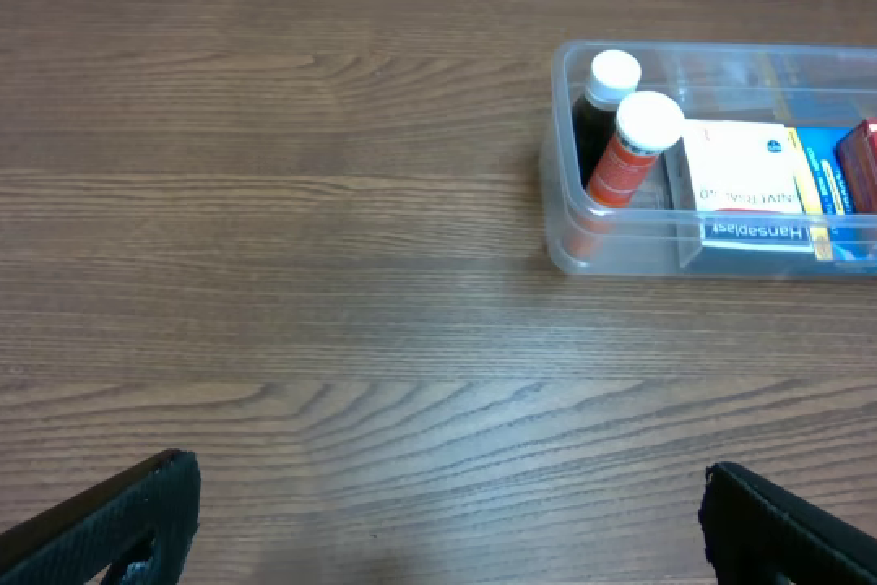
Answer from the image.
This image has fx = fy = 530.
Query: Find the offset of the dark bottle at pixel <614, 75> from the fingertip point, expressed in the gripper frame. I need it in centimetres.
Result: To touch the dark bottle at pixel <614, 75>, the robot must shift its gripper 9.6 cm right, 5.2 cm up and 25.9 cm forward.
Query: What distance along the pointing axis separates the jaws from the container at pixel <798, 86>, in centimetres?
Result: The forward distance from the fingertips along the tool axis to the container at pixel <798, 86> is 32.5 cm.
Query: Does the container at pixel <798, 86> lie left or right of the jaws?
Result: Relative to my fingers, the container at pixel <798, 86> is on my right.
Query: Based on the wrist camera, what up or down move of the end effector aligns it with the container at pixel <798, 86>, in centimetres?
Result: From the hand camera's perspective, the container at pixel <798, 86> is offset from the gripper centerline by 4.1 cm up.
